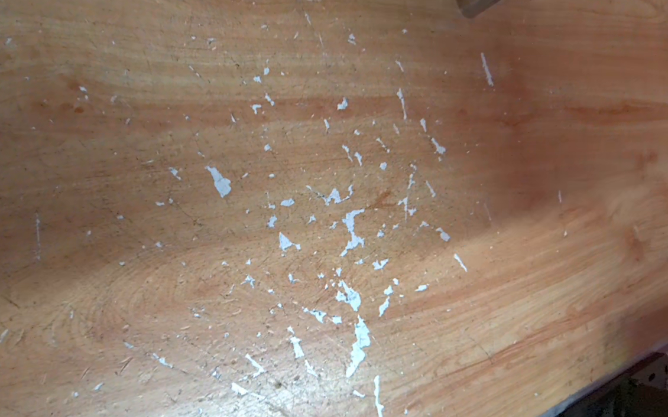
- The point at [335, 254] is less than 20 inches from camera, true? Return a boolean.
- True
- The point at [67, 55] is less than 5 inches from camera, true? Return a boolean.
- False
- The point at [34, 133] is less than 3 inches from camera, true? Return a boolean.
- False
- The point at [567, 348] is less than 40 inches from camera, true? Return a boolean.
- True
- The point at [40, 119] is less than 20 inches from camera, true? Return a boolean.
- True
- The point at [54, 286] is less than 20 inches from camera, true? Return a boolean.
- True
